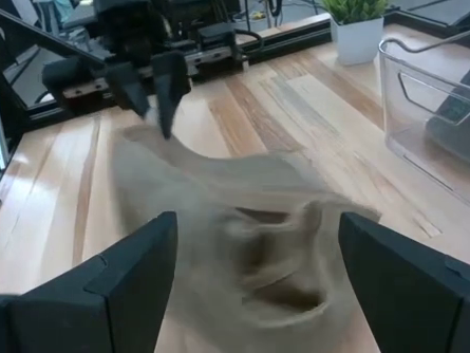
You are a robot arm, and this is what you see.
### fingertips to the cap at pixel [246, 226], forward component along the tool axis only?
11.8 centimetres

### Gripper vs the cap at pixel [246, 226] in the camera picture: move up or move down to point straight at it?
down

